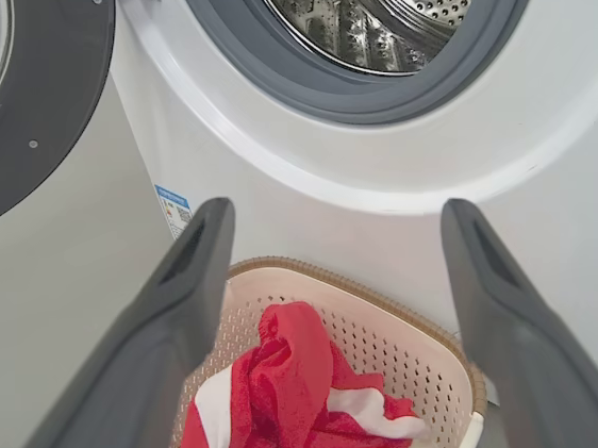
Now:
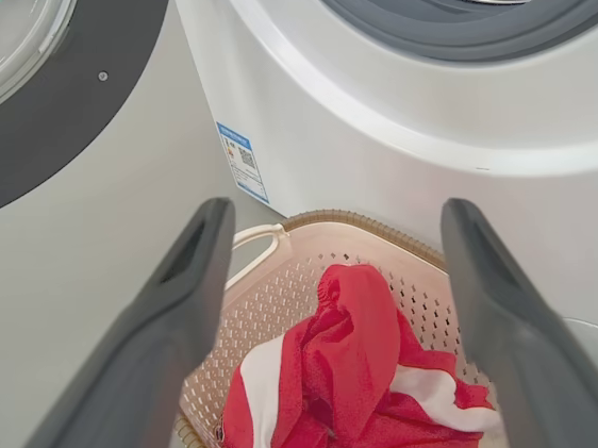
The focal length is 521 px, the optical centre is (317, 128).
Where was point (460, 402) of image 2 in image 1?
[388, 414]
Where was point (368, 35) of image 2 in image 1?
[289, 105]
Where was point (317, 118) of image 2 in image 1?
[249, 177]
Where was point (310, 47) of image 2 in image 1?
[239, 116]
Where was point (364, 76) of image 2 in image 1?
[288, 138]
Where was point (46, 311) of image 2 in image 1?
out of view
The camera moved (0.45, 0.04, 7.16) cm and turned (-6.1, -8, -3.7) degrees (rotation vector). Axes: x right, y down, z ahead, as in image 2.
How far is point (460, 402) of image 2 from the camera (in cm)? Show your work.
In image 1: (388, 414)
Lens distortion: small
Corrected for the turn = (388, 414) rotated by (6.1, 8, 3.7) degrees = (442, 358)
Parallax in y = 358 - 402 = -44 px
Pixels from centre = 358 - 128 = 230 px
Depth = (focal length · move down - pixels from centre · move ahead) / parallax = (521 · 0.04 - 230 · 7.16) / (-44) = (20.84 - 1646.8) / (-44) = -1625.96 / (-44) = 37.0 cm
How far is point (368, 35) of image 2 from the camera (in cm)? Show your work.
In image 1: (289, 105)
Lens distortion: small
Corrected for the turn = (289, 105) rotated by (6.1, 8, 3.7) degrees = (365, 49)
Parallax in y = 49 - 35 = 14 px
Pixels from centre = 49 - 128 = -79 px
Depth = (focal length · move down - pixels from centre · move ahead) / parallax = (521 · 0.04 - (-79) · 7.16) / 14 = (20.84 - (-565.64)) / 14 = 586.48 / 14 = 41.9 cm
